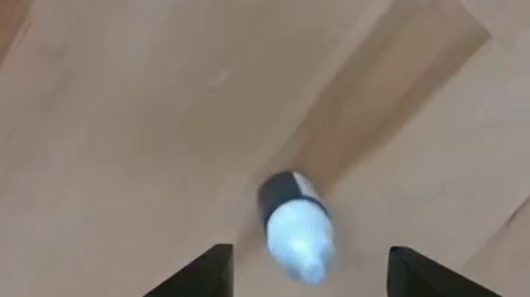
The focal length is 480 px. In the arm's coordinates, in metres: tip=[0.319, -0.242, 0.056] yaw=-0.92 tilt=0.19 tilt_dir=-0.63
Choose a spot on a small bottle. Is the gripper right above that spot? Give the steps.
Small bottle: pixel (296, 219)
Going straight down, the gripper lands at: (314, 261)
Gap right in the image ~ -0.002 m
Gap up in the image ~ 0.007 m
Image right, in the arm's axes = (cos(yaw), sin(yaw)) = (cos(-0.92), sin(-0.92)) = (0.606, -0.796)
Image up, in the arm's axes = (-sin(yaw), cos(yaw)) = (0.796, 0.606)
Move = gap right * image right + gap up * image up = -0.002 * (0.606, -0.796) + 0.007 * (0.796, 0.606) = (0.004, 0.006) m
Goal = tip + move = (0.319, -0.242) + (0.004, 0.006) = (0.323, -0.236) m
Distance to move = sqrt(0.004**2 + 0.006**2) = 0.007 m
Lined up (within 0.02 m)? 0.007 < 0.02, so yes
